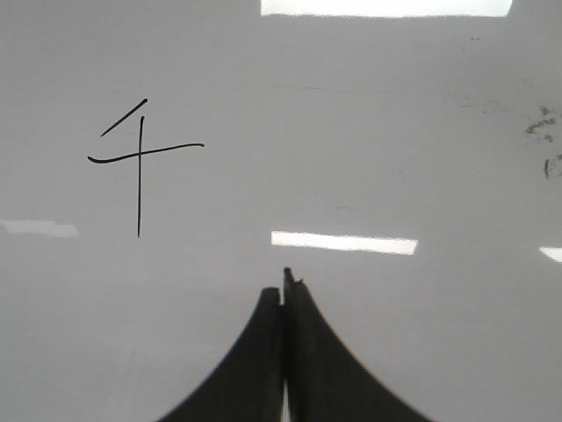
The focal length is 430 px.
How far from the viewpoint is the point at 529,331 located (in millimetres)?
315

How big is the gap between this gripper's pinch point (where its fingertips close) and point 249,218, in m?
0.226

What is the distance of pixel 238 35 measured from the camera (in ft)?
1.198

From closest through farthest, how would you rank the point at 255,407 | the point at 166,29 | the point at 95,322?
the point at 255,407, the point at 95,322, the point at 166,29

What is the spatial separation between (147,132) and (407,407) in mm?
330

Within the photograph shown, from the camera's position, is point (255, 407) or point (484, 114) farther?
point (484, 114)

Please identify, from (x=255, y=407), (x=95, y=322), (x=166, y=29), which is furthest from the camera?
(x=166, y=29)

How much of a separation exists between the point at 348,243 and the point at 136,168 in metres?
0.180

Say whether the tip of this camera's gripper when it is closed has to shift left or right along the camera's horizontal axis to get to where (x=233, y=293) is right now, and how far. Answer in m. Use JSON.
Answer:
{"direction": "left", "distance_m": 0.038}

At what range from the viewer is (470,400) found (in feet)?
1.020

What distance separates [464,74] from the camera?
349 mm

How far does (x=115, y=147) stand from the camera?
0.356 meters

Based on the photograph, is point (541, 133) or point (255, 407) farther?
point (541, 133)

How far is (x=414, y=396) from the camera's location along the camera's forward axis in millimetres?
314

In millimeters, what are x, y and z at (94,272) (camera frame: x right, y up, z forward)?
(-144, -57, 342)

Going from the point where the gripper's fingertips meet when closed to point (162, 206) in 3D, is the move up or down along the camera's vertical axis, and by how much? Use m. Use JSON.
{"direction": "up", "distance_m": 0.028}

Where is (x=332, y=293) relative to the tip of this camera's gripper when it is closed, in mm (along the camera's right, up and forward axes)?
(38, -38, 211)

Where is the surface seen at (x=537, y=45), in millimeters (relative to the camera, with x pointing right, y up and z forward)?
(208, 125, 350)

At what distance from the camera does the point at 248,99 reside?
1.167ft

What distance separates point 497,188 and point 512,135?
4.4cm

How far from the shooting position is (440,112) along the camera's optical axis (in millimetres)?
345

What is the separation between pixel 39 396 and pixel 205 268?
0.158m

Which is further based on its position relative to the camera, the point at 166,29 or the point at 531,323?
the point at 166,29

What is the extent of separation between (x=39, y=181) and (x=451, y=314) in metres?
0.339

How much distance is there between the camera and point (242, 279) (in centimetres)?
33.4

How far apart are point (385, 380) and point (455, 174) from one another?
6.42 inches

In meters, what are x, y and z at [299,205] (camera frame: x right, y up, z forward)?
(0.017, -0.003, 0.339)
